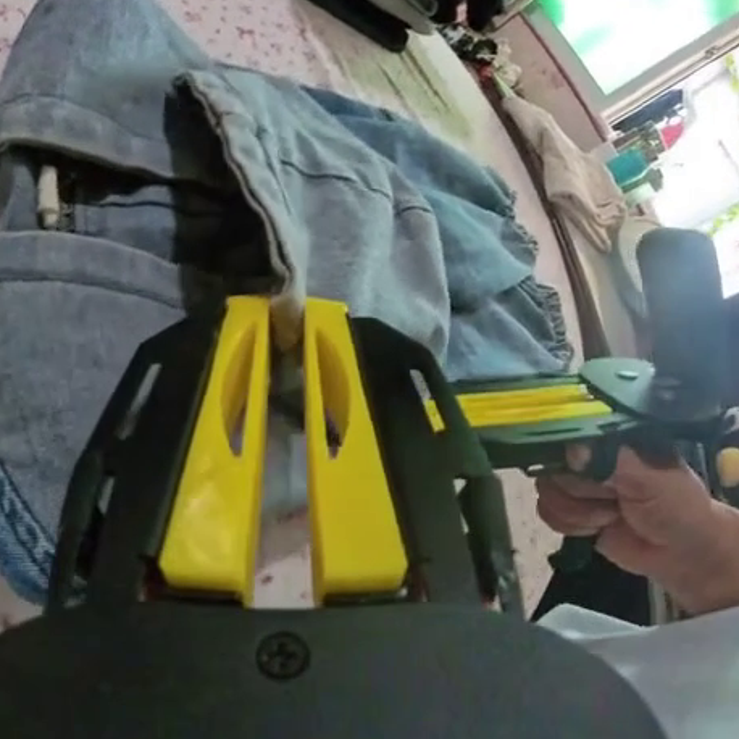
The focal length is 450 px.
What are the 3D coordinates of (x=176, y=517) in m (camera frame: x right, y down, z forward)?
(-0.030, 0.025, 0.068)

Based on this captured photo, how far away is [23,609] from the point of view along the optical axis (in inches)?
5.38

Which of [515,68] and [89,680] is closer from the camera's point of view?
[89,680]

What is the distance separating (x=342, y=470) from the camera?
0.262 feet

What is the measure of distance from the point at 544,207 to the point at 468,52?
72.4 cm

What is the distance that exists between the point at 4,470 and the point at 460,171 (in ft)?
1.61

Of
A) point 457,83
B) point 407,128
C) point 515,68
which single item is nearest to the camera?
point 407,128

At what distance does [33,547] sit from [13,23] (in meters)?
0.32

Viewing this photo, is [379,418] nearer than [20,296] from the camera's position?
Yes

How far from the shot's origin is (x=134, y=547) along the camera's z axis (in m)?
0.06

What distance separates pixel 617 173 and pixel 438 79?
0.71 m

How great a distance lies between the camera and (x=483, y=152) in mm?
731

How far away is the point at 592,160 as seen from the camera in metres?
1.05

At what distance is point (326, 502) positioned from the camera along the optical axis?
0.245ft

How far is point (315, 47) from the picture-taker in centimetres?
44.2

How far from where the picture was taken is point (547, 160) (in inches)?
35.03

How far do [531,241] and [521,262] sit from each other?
65 millimetres

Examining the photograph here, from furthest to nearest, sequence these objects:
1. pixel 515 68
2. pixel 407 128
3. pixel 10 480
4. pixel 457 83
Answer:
pixel 515 68 > pixel 457 83 > pixel 407 128 > pixel 10 480

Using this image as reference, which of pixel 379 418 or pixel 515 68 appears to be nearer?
pixel 379 418

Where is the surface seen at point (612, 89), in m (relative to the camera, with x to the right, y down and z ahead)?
(1.039, -1.068, 1.502)

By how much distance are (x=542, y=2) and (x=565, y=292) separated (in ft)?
6.33

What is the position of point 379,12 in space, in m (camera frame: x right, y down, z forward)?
(0.037, -0.518, 0.540)

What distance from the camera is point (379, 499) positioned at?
0.251 feet
